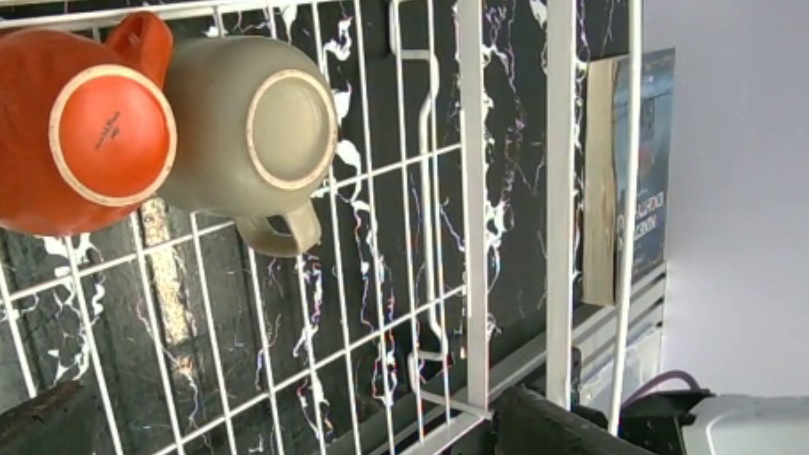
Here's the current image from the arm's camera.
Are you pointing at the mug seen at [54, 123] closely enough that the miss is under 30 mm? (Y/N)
N

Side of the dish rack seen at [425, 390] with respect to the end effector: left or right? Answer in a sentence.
Pretty sure it's right.

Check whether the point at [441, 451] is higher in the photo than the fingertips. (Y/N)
N.

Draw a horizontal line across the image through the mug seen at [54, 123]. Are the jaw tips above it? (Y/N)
N.

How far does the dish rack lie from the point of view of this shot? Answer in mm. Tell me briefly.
Around 483 mm.

